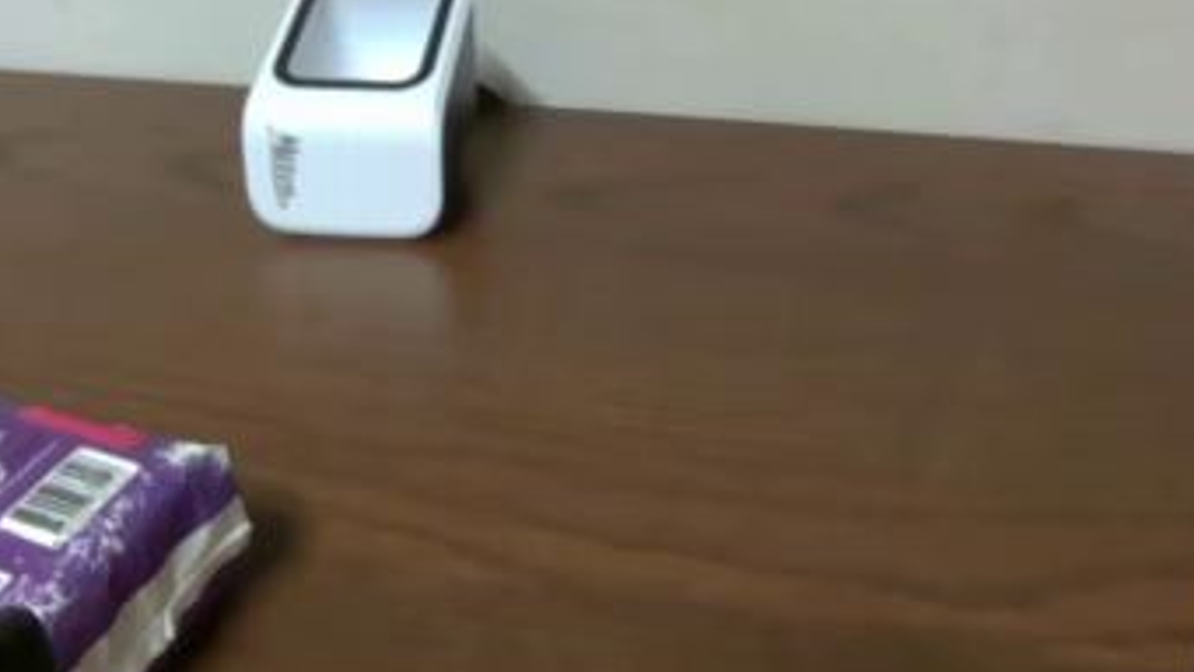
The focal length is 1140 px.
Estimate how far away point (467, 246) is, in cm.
49.7
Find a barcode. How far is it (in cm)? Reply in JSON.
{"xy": [89, 474], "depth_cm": 28.1}
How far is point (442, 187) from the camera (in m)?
0.48
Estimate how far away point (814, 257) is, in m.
0.48
